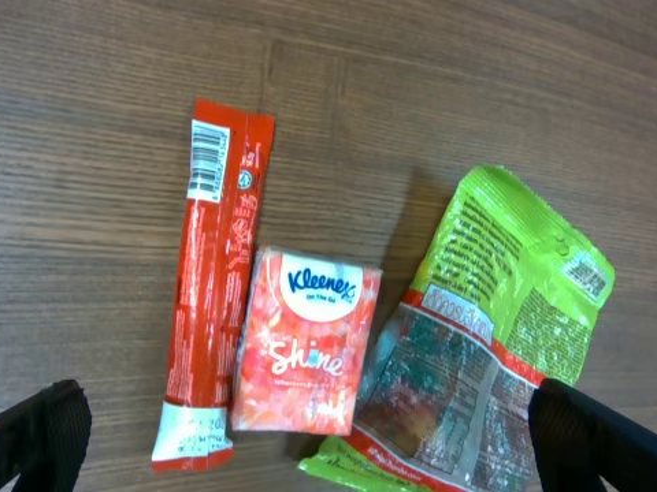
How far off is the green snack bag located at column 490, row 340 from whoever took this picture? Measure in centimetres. Around 22.6 cm
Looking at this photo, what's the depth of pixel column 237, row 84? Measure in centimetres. Around 19.0 cm
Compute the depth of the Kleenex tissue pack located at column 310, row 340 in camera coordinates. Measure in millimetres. Around 181 mm
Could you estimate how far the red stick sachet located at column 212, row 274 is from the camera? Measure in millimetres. Around 181 mm
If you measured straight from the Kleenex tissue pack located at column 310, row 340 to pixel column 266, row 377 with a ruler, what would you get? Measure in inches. Around 0.9 in
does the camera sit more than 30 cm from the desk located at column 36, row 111 No
